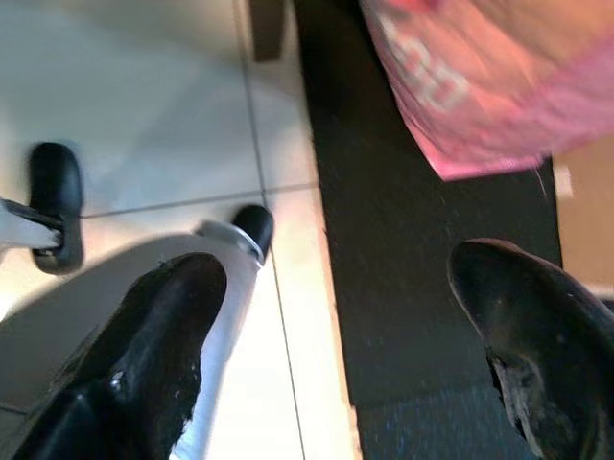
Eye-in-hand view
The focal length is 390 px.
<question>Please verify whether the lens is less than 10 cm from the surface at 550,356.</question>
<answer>yes</answer>
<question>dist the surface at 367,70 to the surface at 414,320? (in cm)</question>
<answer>around 40.2 cm</answer>
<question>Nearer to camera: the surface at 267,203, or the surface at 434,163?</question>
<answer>the surface at 434,163</answer>
